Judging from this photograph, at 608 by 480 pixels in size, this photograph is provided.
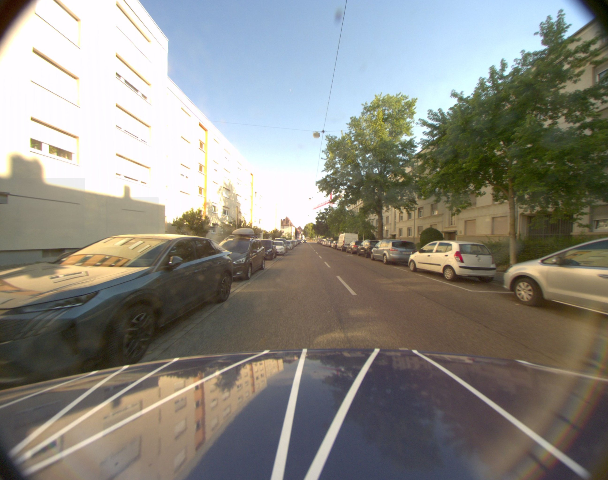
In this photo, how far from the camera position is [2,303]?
6.87 ft

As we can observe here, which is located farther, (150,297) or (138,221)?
(138,221)

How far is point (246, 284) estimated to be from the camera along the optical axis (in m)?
8.02

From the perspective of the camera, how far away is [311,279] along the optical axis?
9.02 meters

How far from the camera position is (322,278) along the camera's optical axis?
905 cm

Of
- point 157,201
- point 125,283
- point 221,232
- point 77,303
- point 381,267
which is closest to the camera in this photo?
point 77,303

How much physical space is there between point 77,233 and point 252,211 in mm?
34859

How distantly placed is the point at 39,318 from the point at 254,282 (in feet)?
22.3

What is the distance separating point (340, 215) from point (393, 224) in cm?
1389

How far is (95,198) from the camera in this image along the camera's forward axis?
10955mm

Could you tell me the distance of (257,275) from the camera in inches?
395

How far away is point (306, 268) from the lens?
39.4 ft

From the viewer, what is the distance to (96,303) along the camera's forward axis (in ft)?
7.56

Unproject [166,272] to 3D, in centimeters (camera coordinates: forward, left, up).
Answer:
(328, 213, -46)

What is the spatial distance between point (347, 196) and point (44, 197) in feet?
85.4

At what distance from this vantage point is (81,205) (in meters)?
10.3

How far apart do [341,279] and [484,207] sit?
72.8ft

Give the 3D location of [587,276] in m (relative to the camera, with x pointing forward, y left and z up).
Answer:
(3.89, -5.15, -0.63)

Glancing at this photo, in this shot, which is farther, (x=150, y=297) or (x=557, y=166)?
(x=557, y=166)

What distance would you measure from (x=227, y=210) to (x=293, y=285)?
91.7 ft

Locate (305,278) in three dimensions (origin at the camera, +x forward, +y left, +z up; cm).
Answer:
(923, -3, -156)

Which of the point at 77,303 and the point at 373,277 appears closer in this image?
the point at 77,303

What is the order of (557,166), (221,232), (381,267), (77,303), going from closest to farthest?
1. (77,303)
2. (557,166)
3. (381,267)
4. (221,232)
